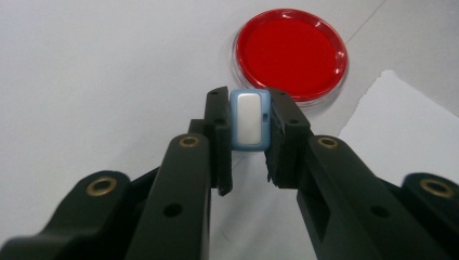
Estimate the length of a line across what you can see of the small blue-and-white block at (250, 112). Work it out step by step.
Physical size ≈ 2.7 cm
Edges: (250, 89), (250, 151)
Apparent size = 151 - 89 = 62 px
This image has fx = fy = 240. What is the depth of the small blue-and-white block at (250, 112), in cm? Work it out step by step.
Depth = focal length * physical size / apparent size = 240 * 2.7 / 62 = 10.5 cm
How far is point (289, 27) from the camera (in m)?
0.169
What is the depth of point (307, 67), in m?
0.157
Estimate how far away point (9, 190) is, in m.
0.134
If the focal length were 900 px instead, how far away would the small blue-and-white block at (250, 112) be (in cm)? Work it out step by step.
Depth = focal length * physical size / apparent size = 900 * 2.7 / 62 = 39.2 cm
